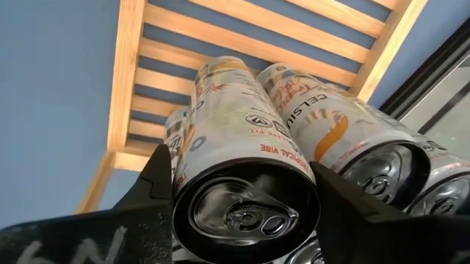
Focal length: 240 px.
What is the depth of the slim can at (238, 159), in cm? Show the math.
Real size ≈ 4.9 cm
Edges: (181, 159), (305, 159)
Size in the image = 305 − 181 = 124 px
Distance = focal length × real size ÷ size in the image = 240 × 4.9 ÷ 124 = 9.5 cm
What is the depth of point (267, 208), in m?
0.09
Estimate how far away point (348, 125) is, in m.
0.12
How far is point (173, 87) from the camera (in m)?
0.22
